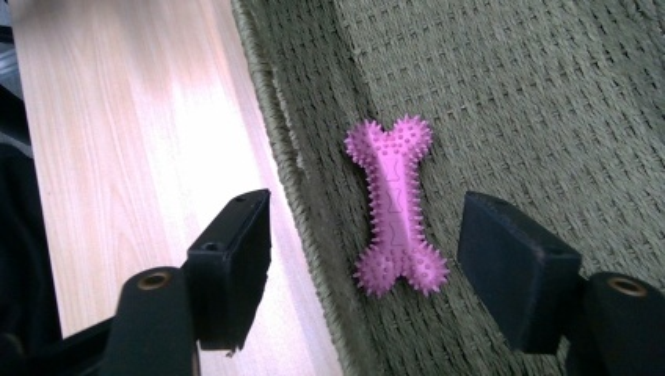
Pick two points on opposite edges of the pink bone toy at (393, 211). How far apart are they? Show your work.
Physical size ≈ 9.5 cm
Opposite edges: (384, 130), (401, 276)
Apparent size = √((401 − 384)² + (276 − 130)²) = 147 px
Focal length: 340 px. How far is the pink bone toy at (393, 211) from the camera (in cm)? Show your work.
Distance = focal length × physical size / apparent size = 340 × 9.5 / 147 = 22.0 cm
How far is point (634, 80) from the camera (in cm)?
23.7
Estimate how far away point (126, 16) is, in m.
0.325
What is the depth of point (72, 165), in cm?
30.2
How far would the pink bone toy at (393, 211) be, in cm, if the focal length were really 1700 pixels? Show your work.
Distance = focal length × physical size / apparent size = 1700 × 9.5 / 147 = 109.9 cm
